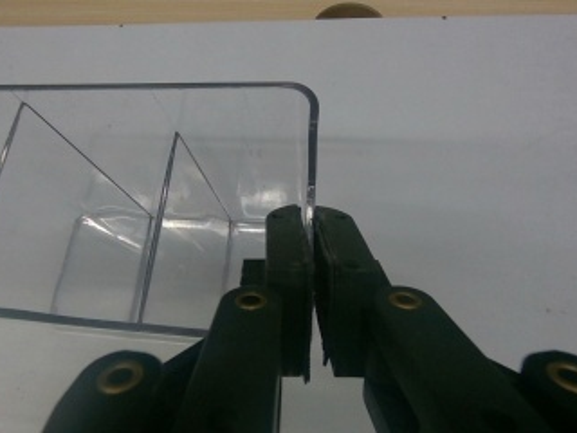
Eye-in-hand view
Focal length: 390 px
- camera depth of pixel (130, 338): 0.179 m
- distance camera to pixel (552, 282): 0.174 m
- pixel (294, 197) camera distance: 0.199 m
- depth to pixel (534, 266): 0.177 m
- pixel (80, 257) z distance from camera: 0.196 m
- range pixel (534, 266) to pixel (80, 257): 0.216 m
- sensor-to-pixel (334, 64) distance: 0.224 m
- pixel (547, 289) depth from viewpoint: 0.173 m
